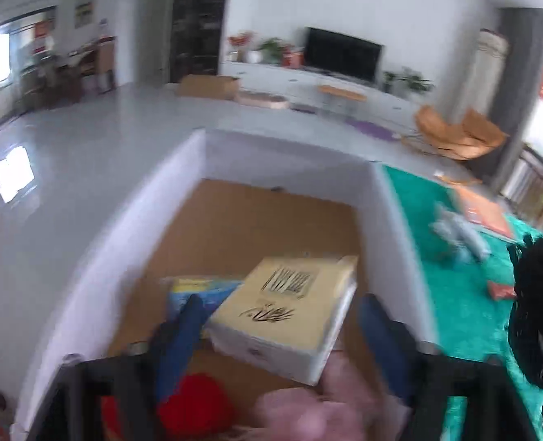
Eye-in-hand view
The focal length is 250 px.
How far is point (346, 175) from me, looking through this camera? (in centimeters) 40.7
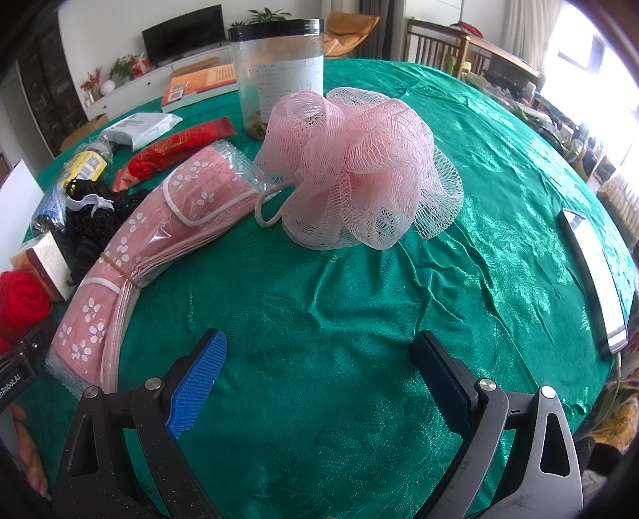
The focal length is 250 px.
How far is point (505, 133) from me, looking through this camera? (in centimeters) 25.4
